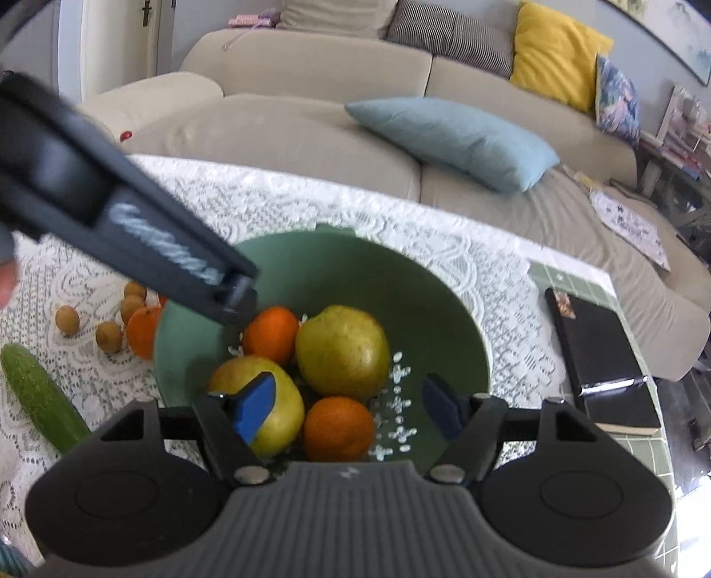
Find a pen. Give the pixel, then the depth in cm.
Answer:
[613, 386], 27.0 cm

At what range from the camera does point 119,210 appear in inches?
1.94

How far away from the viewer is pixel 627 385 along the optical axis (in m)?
0.27

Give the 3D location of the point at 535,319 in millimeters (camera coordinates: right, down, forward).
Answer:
(221, 24, 356)

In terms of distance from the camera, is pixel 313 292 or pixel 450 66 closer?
pixel 313 292

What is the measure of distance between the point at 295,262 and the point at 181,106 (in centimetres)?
95.8

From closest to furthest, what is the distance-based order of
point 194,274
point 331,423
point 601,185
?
point 194,274
point 331,423
point 601,185

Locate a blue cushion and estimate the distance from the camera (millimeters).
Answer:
(453,138), 594 millimeters

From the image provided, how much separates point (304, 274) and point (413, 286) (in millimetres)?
85

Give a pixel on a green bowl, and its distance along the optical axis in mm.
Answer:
(426, 284), 241 mm

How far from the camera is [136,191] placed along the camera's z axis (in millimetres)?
51

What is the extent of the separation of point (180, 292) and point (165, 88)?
1.15 metres

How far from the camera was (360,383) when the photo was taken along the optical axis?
20.8 centimetres

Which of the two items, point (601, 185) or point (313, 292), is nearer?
point (313, 292)

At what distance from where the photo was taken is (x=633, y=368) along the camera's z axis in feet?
0.98

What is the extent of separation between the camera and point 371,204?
18.80 inches

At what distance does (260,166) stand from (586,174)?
4.028 ft

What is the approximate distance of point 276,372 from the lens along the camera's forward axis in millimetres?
191

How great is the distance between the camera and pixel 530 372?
29.3 cm

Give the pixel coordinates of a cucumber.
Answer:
[40, 400]

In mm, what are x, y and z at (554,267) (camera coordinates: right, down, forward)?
(325, -50, 459)
